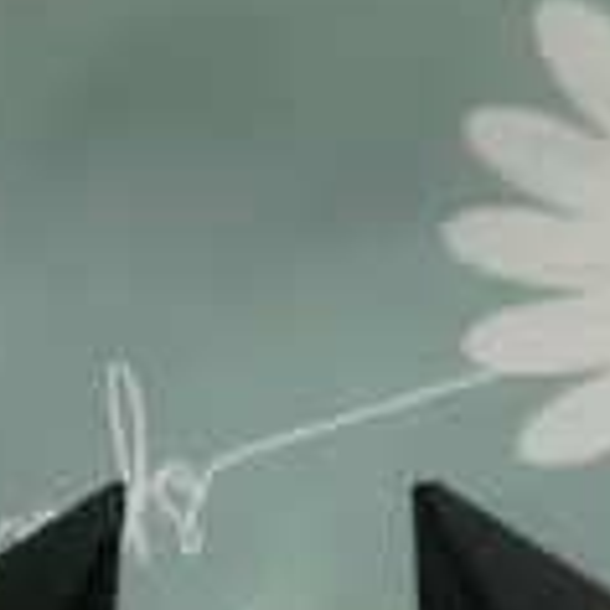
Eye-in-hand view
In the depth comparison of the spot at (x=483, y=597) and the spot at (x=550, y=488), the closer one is the spot at (x=483, y=597).
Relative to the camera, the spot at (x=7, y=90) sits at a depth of 24 cm.
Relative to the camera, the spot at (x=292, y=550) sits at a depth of 25 cm.
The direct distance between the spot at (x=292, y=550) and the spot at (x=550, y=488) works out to 6 cm.
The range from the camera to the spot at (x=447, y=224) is 21 cm.
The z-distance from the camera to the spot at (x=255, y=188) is 23 cm.
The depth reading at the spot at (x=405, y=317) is 22 cm.
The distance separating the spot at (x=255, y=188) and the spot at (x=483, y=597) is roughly 10 cm.
